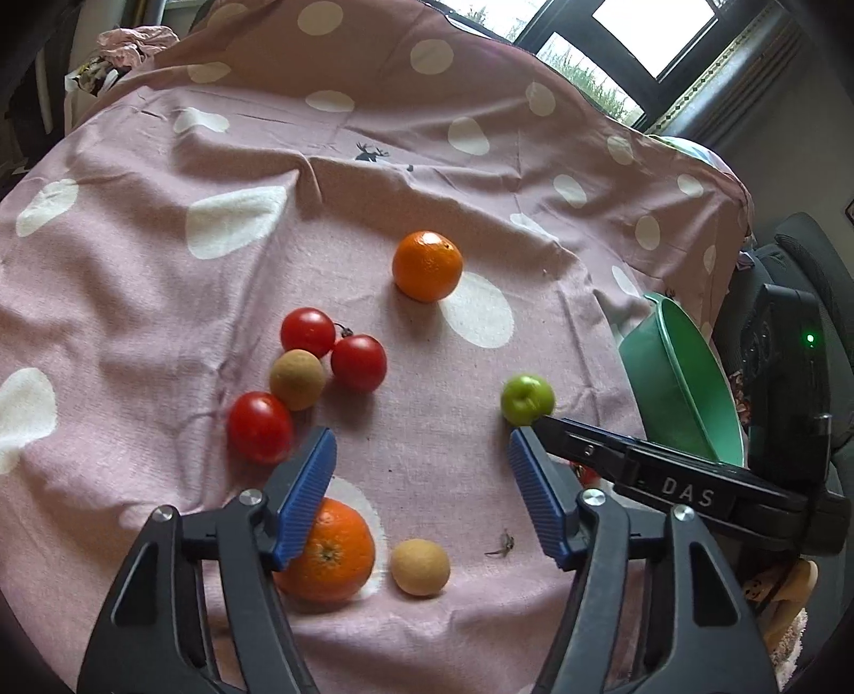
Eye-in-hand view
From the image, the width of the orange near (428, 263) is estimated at 0.044 meters.
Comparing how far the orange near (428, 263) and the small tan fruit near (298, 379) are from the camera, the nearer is the small tan fruit.
